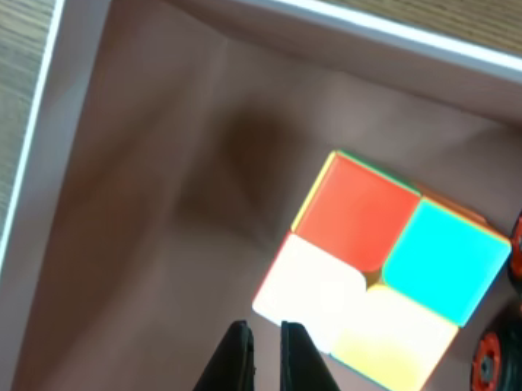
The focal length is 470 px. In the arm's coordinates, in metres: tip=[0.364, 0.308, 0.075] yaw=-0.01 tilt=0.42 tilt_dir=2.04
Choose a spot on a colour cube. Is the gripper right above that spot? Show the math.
Colour cube: at (388, 260)
Spot straight below the gripper: (294, 292)
Error right in the image ≈ 0.024 m
Error up in the image ≈ 0.010 m
Image right, in the arm's axes = (cos(yaw), sin(yaw)) = (cos(-0.01), sin(-0.01)) = (1.000, -0.010)
Image up, in the arm's axes = (-sin(yaw), cos(yaw)) = (0.010, 1.000)
Move = error right * image right + error up * image up = 0.024 * (1.000, -0.010) + 0.010 * (0.010, 1.000) = (0.024, 0.010) m
New position = tip + move = (0.364, 0.308) + (0.024, 0.010) = (0.388, 0.318) m
Distance to move = sqrt(0.024^2 + 0.010^2) = 0.026 m
Lined up (within 0.02 m)? 0.026 >= 0.02, so no
